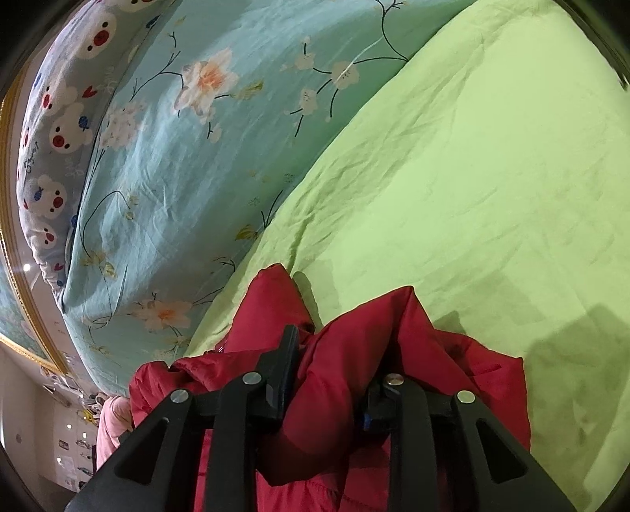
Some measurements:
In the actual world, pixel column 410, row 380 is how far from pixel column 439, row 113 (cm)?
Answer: 18.4 centimetres
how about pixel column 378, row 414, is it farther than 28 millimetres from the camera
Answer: yes
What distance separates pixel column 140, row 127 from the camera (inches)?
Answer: 6.7 inches
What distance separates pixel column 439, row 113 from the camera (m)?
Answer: 0.143 metres
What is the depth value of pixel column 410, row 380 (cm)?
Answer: 7.8 centimetres
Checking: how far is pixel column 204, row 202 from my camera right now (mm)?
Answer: 223 millimetres
